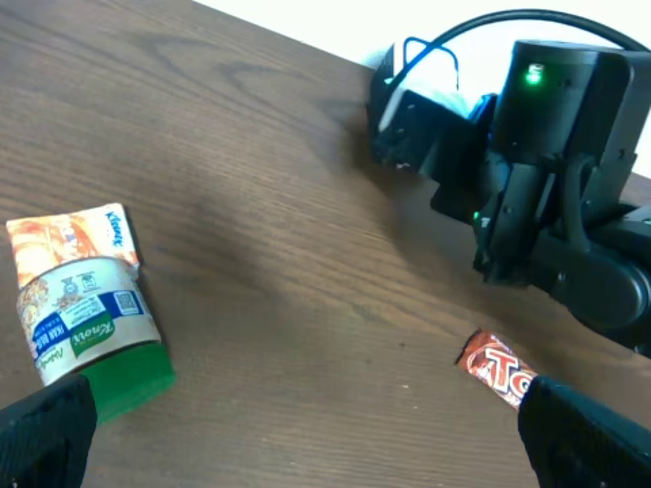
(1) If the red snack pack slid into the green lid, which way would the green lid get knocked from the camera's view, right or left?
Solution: left
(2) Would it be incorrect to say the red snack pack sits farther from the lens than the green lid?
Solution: no
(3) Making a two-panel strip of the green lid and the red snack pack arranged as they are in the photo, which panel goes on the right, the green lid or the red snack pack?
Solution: the red snack pack
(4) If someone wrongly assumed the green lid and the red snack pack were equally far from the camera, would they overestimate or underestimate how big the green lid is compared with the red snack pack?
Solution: overestimate
